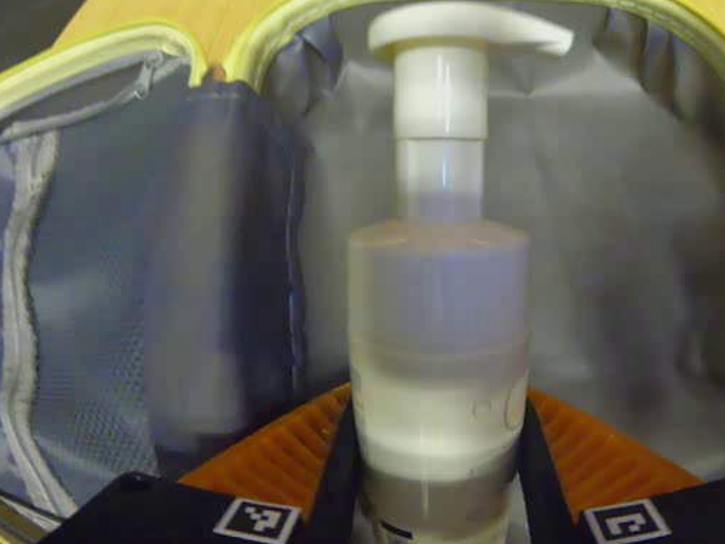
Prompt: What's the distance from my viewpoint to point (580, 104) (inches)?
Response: Estimated at 7.8 inches.

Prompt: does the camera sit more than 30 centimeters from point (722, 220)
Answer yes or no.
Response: no

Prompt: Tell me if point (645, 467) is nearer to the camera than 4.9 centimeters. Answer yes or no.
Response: no

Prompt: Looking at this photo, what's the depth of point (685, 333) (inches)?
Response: Estimated at 6.2 inches.

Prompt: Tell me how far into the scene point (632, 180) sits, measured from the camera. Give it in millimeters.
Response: The camera is 181 millimeters from point (632, 180).

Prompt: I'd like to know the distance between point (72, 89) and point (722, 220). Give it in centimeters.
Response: The distance is about 35.3 centimeters.

